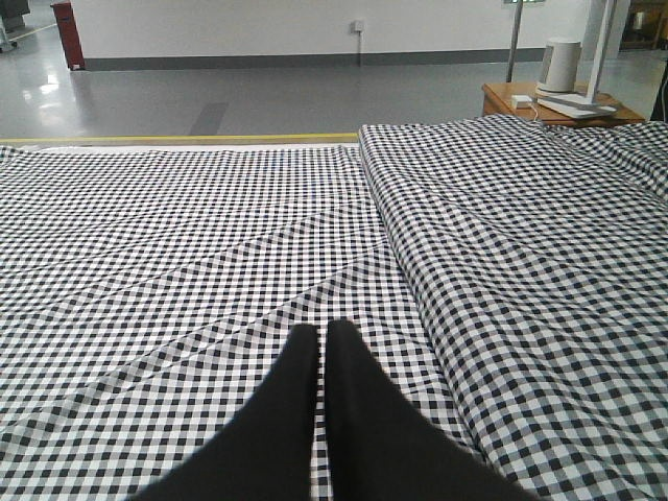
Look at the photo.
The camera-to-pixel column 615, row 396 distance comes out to 56.2 centimetres.
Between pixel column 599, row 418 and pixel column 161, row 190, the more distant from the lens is pixel column 161, row 190.
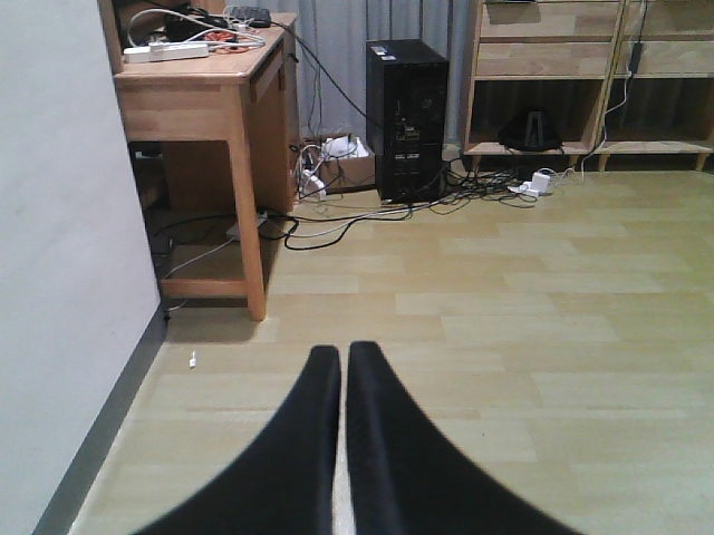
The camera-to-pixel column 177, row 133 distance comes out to 138.2 centimetres.
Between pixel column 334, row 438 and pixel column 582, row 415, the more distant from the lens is pixel column 582, row 415.
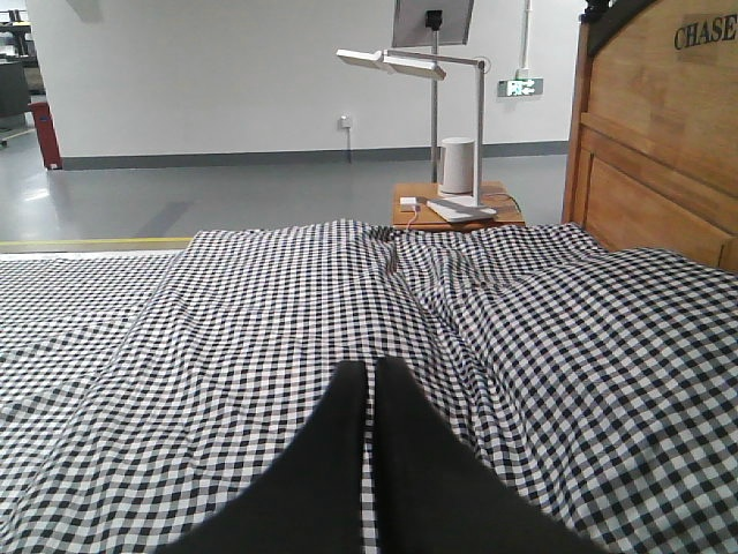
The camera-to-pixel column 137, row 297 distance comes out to 130.5 centimetres.
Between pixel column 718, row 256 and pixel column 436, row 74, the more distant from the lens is pixel column 436, row 74.
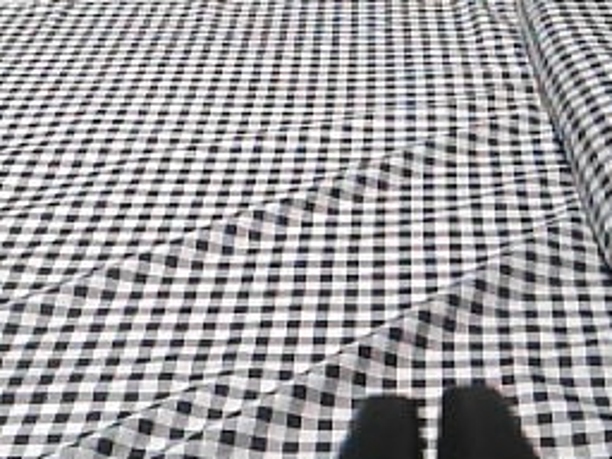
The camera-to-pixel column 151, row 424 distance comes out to 80.1 centimetres.
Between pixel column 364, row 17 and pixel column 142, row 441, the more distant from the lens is pixel column 364, row 17.
